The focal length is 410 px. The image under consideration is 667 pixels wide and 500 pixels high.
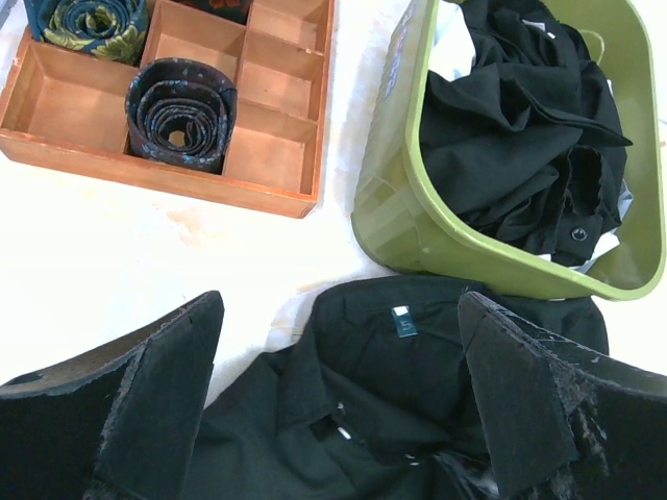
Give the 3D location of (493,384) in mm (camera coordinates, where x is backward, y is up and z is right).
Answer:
(-114, -38, 44)

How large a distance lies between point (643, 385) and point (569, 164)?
30.3 centimetres

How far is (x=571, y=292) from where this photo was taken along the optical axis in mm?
344

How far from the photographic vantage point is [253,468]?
291 millimetres

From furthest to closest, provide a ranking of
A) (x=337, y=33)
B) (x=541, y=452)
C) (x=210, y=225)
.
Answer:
1. (x=337, y=33)
2. (x=210, y=225)
3. (x=541, y=452)

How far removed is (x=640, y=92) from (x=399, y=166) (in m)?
0.335

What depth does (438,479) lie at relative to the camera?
0.336 m

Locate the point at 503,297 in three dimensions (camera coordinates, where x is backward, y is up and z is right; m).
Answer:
(-0.366, -0.042, 0.149)

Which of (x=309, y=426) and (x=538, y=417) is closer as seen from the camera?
(x=538, y=417)

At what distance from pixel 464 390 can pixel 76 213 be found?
36.8 cm

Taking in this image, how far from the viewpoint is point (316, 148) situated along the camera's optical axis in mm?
402

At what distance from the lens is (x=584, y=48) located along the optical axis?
447 millimetres

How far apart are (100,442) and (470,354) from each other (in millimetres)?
106

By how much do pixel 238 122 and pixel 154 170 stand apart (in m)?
0.112

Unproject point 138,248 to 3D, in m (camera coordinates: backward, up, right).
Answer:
(-0.364, 0.002, -0.181)

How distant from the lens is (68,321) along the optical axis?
13.03 inches

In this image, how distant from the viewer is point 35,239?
13.28 inches

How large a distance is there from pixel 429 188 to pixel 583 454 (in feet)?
0.745

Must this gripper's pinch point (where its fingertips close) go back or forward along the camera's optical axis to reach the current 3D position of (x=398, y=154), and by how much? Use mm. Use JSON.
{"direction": "forward", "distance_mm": 165}

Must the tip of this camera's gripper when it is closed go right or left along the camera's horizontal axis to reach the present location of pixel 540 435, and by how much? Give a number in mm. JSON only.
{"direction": "right", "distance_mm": 43}

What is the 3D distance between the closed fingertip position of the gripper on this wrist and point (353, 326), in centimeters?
22.8

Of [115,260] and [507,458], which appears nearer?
[507,458]

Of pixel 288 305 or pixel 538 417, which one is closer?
pixel 538 417

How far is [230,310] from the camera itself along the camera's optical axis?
1.245ft

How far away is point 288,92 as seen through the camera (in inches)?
18.12

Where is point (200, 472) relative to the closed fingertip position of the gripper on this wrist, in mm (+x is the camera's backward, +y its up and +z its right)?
(-133, -136, -98)

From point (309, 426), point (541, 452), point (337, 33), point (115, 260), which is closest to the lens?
point (541, 452)
